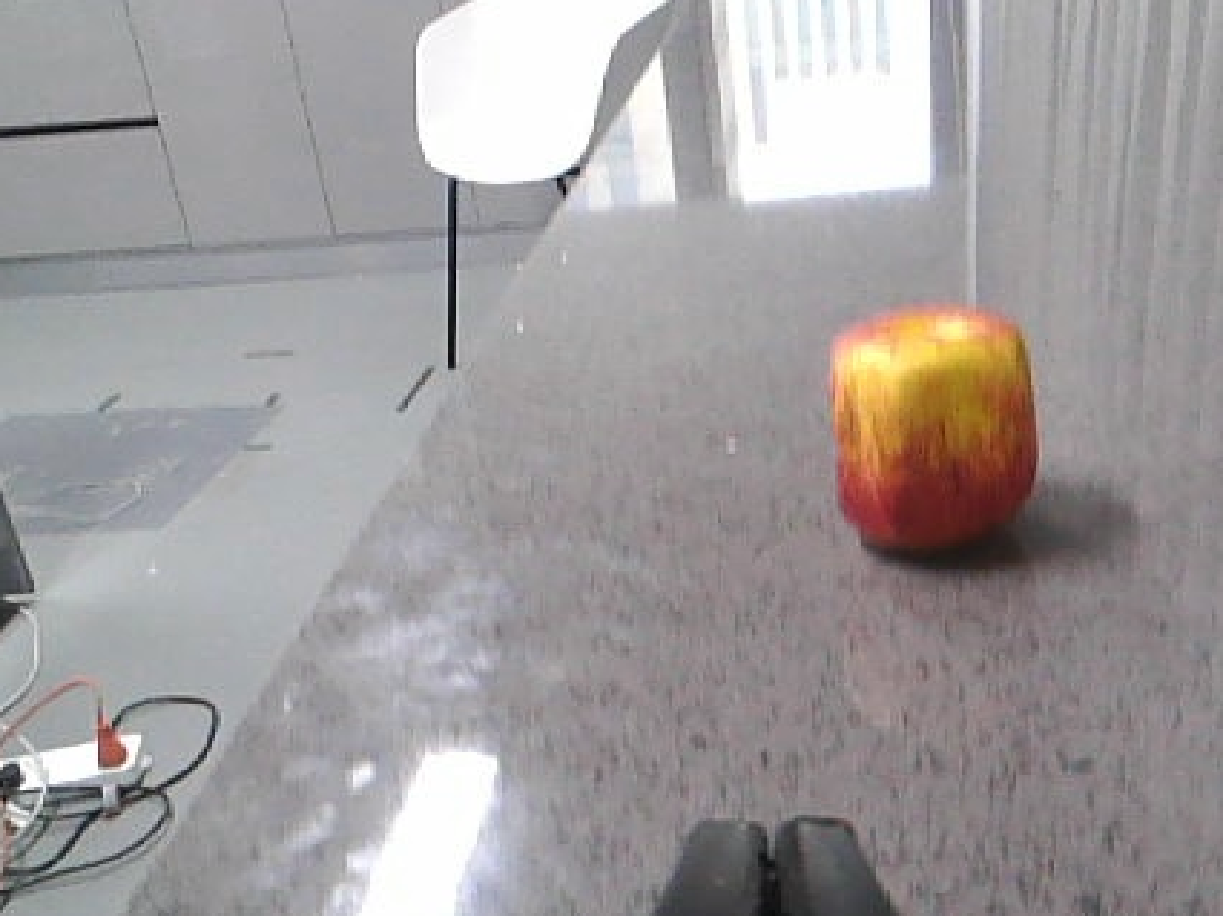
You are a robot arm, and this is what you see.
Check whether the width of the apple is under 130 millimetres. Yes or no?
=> Yes
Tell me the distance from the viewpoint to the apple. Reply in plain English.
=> Measured from the camera, the apple is 405 millimetres away.
